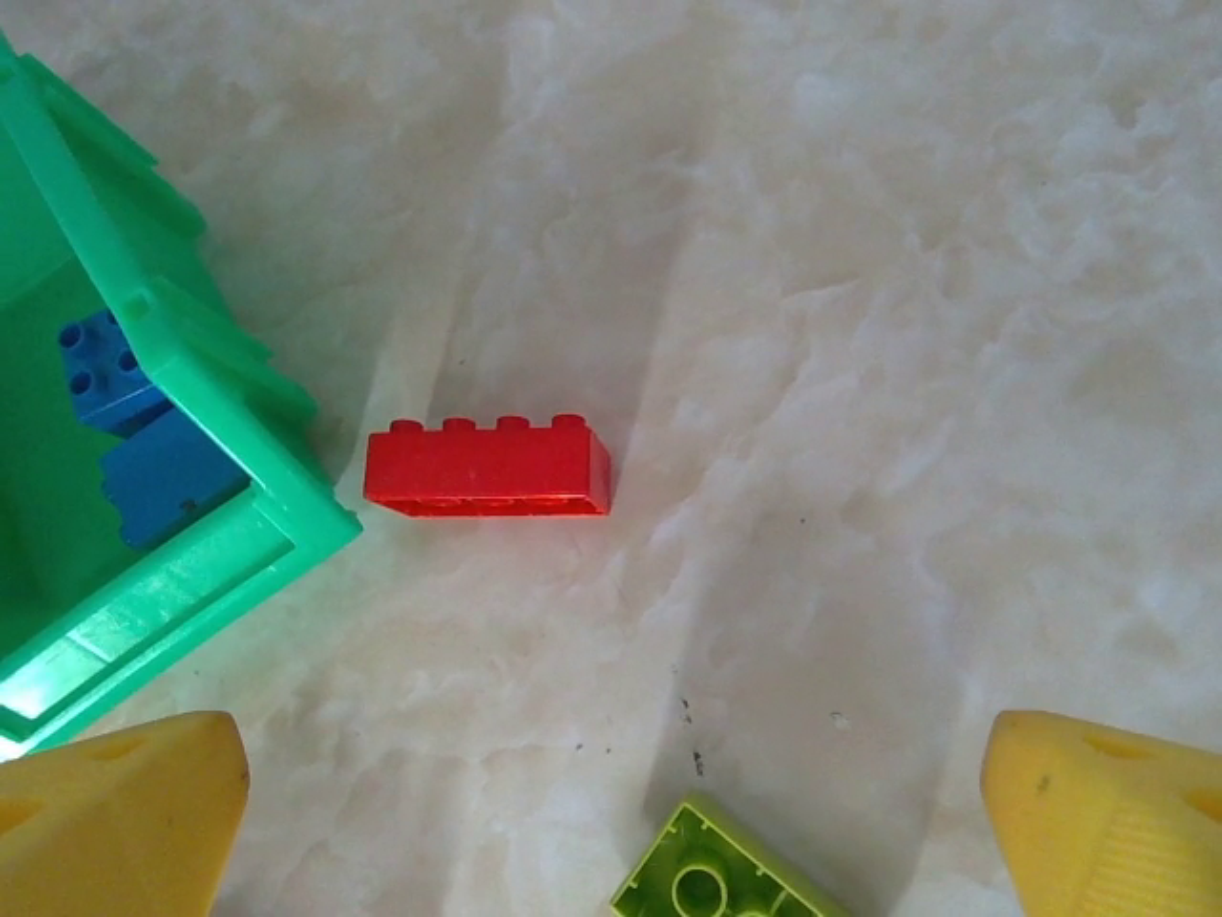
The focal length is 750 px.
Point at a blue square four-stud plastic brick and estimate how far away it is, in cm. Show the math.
Pixel: (117, 400)
Opposite edges: (68, 326), (136, 429)
Span in the image = √((136 − 68)² + (429 − 326)²) = 123 px
Actual span ≈ 3.6 cm
Depth = focal length × actual span / span in the image = 750 × 3.6 / 123 = 22.0 cm
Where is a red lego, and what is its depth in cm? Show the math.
Pixel: (516, 469)
Opposite edges: (367, 468), (609, 464)
Span in the image = √((609 − 367)² + (468 − 464)²) = 242 px
Actual span ≈ 6.7 cm
Depth = focal length × actual span / span in the image = 750 × 6.7 / 242 = 20.8 cm
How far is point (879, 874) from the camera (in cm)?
19.2
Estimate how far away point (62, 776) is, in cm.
7.2
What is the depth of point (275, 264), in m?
0.267
